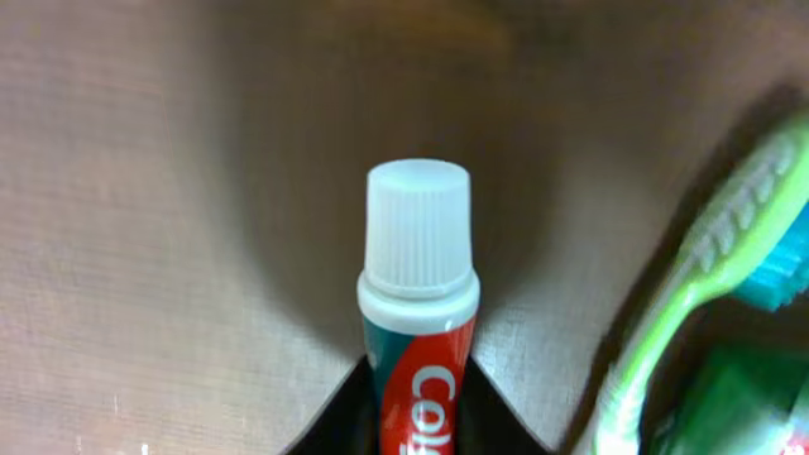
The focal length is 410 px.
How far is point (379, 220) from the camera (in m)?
0.068
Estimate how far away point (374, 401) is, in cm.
7.5
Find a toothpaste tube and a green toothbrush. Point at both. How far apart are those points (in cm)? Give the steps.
Toothpaste tube: pixel (420, 285), depth ≈ 6.7 cm
Green toothbrush: pixel (742, 257), depth ≈ 6.8 cm
Gap in the image plane ≈ 5.4 cm
Depth gap = 6.8 - 6.7 = 0.1 cm
Distance = sqrt(gap in the image plane^2 + depth gap^2) = sqrt(5.4^2 + 0.1^2) = 5.4 cm
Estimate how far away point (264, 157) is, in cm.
7.7
